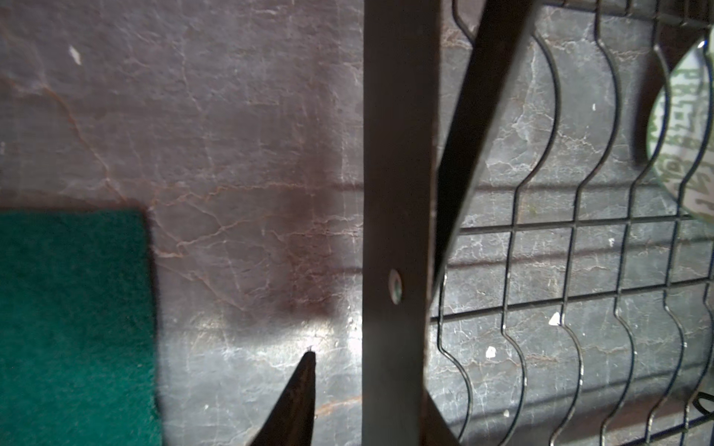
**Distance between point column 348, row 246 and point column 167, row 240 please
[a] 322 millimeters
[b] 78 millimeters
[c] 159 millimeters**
[b]

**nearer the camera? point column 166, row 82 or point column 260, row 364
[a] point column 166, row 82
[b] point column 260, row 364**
[a]

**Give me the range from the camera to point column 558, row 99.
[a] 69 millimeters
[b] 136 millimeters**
[b]

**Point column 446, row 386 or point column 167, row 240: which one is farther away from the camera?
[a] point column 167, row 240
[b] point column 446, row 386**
[b]

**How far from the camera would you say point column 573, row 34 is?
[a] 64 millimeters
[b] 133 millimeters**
[b]

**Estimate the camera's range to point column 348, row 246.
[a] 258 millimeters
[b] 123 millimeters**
[b]

